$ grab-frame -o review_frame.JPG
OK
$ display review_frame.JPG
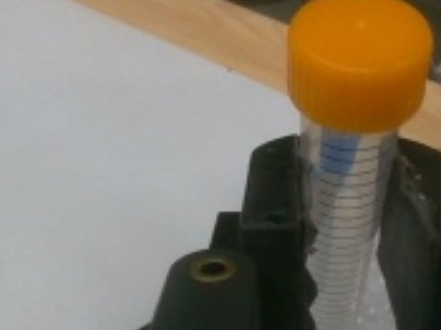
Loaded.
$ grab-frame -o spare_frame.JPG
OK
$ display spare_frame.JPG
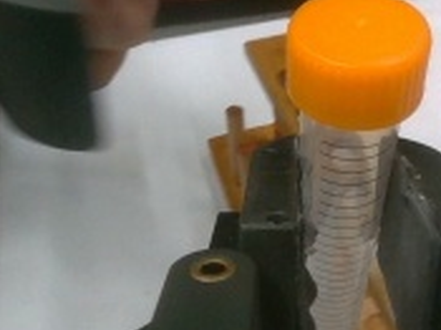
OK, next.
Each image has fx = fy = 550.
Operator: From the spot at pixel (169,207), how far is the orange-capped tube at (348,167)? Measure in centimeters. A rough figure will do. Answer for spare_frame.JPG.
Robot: 29 centimetres
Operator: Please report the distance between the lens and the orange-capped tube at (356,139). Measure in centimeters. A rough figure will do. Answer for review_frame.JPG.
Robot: 7 centimetres
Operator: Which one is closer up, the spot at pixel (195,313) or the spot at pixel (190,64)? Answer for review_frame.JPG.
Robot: The spot at pixel (195,313)
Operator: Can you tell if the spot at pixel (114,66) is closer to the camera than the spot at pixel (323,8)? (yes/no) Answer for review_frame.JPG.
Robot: No
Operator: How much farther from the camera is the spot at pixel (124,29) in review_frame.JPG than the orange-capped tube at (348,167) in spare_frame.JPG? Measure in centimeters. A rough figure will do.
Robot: 32 centimetres
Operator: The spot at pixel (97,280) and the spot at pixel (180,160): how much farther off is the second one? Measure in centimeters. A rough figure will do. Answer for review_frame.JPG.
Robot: 5 centimetres
